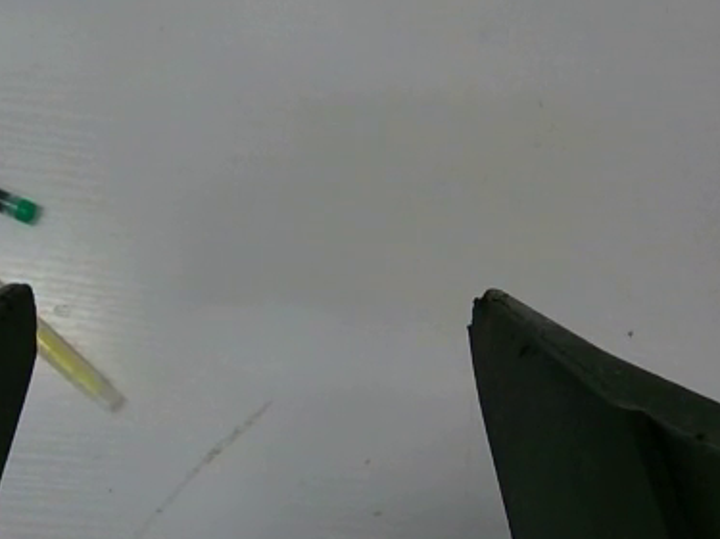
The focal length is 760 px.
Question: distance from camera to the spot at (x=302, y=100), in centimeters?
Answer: 33.5cm

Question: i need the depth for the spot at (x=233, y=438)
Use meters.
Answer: 0.311m

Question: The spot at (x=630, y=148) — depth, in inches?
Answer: 14.0in

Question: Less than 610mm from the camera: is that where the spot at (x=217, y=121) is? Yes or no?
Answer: Yes

